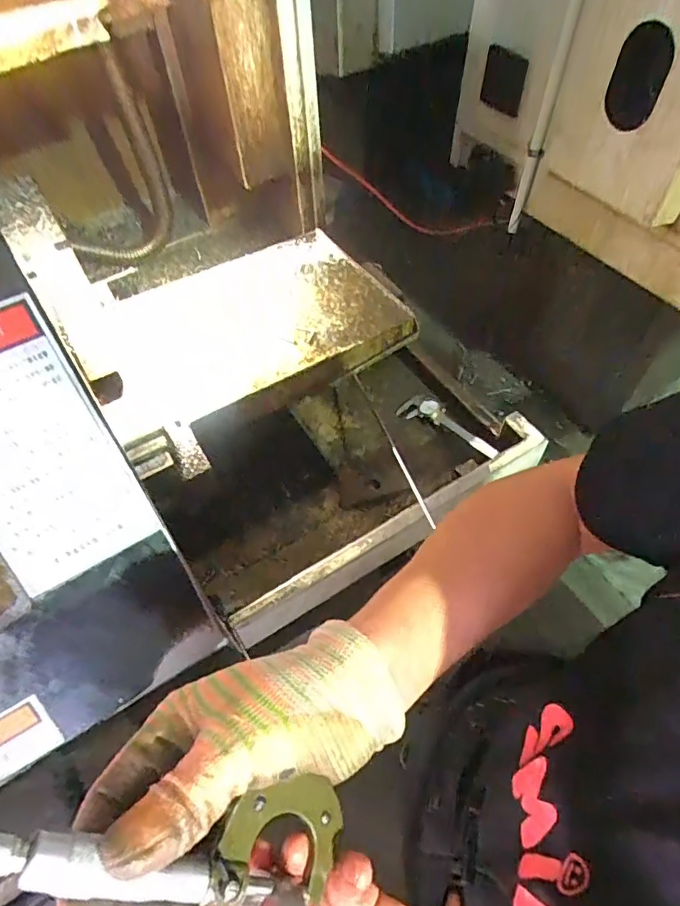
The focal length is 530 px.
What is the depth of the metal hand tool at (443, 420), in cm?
97.8
